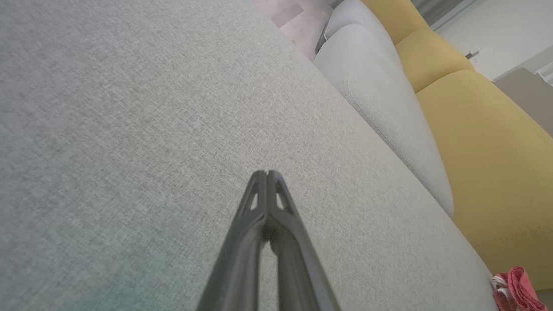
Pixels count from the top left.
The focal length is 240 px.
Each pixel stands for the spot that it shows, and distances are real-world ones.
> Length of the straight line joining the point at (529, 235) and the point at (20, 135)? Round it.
38 inches
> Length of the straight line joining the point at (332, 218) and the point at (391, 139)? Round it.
20 inches
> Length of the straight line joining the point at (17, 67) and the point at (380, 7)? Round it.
113 inches
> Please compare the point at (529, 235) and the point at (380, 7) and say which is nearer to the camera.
The point at (529, 235)
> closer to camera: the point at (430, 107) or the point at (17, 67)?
The point at (17, 67)
